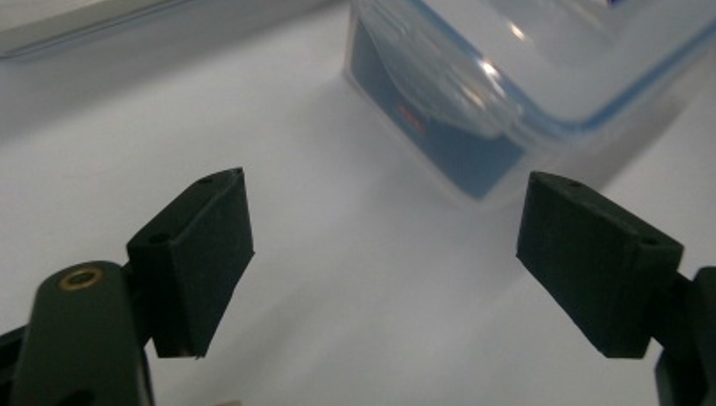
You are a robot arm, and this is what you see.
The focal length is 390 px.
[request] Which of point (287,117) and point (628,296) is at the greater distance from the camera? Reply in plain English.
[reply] Between point (287,117) and point (628,296), the more distant from the lens is point (287,117).
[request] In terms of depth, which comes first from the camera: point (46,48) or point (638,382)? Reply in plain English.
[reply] Between point (46,48) and point (638,382), the one that comes first in depth is point (638,382).
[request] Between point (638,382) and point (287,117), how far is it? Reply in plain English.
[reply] Between point (287,117) and point (638,382), the distance is 19.4 centimetres.
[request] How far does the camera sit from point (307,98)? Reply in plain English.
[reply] Seen from the camera, point (307,98) lies at a depth of 19.9 centimetres.
